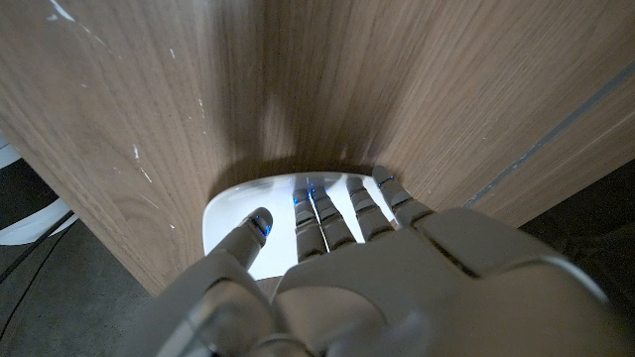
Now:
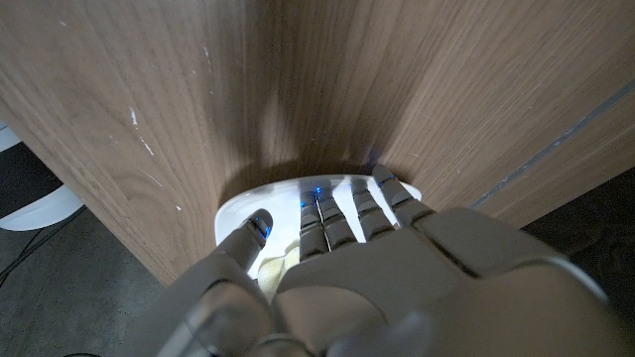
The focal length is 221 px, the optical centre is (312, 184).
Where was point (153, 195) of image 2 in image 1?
[149, 216]
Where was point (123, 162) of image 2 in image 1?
[124, 188]
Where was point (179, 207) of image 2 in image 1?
[172, 226]
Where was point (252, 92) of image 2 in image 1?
[239, 132]
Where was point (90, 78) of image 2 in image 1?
[102, 124]
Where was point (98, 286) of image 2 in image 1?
[85, 299]
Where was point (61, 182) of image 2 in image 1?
[57, 198]
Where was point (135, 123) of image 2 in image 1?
[137, 157]
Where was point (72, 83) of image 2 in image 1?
[86, 128]
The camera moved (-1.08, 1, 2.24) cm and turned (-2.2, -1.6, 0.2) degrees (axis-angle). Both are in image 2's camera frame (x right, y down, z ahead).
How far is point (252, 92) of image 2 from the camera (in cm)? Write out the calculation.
In image 1: (239, 132)
Lens distortion: small, but non-square pixels can throw off triangulation
Estimated depth ≈ 12.2 cm
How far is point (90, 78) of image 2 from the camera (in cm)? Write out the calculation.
In image 1: (102, 124)
Lens distortion: small, but non-square pixels can throw off triangulation
Estimated depth ≈ 10.3 cm
